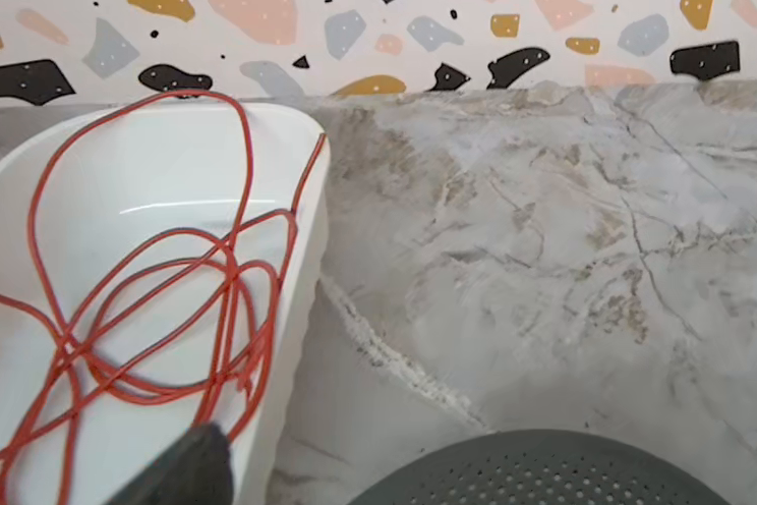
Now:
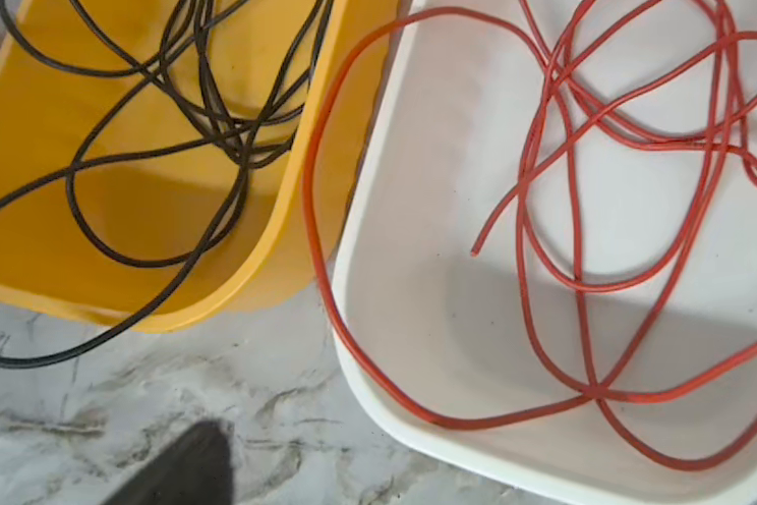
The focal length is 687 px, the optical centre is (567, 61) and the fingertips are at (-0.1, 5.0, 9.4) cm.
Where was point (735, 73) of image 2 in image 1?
[244, 319]
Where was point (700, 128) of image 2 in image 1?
[207, 373]
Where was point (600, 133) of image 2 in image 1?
[110, 397]
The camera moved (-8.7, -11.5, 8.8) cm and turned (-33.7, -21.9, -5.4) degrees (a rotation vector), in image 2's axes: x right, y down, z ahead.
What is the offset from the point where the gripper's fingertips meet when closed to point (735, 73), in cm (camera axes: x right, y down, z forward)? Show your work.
Same point in image 1: (244, 319)
Lens distortion: small
Corrected for the turn = (244, 319) rotated by (33.7, 21.9, 5.4) degrees = (537, -124)
Shift in x = 537 - 735 = -198 px
Pixels from centre = 537 - 567 = -30 px
Depth = (focal length · move right - pixels from centre · move ahead) / shift = (687 · (-8.7) - (-30) · 8.8) / (-198) = (-5976.9 - (-264)) / (-198) = -5712.9 / (-198) = 28.9 cm
Right of the camera = (x - centre x) · depth / focal length = (735 - 567) · 28.9 / 687 = 7.1 cm
Down from the camera = (y - centre y) · depth / focal length = (73 - 61) · 28.9 / 687 = 0.5 cm
From the fingertips = (right, down, depth) - fingertips = (7.1, 0.5, 28.9) - (-0.1, 5.0, 9.4) = (7.2, -4.5, 19.5) cm
Is that point where the fingertips would close? no
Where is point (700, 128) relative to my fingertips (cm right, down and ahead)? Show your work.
Same point in image 1: (207, 373)
Lens distortion: small, but non-square pixels can throw off triangulation
Estimated depth ≈ 29.4 cm
Right of the camera ≈ 5.7 cm
Down from the camera ≈ 2.7 cm
From the fingertips = (right, down, depth) - fingertips = (5.7, 2.7, 29.4) - (-0.1, 5.0, 9.4) = (5.8, -2.3, 20.0) cm
Is that point where the fingertips would close? no
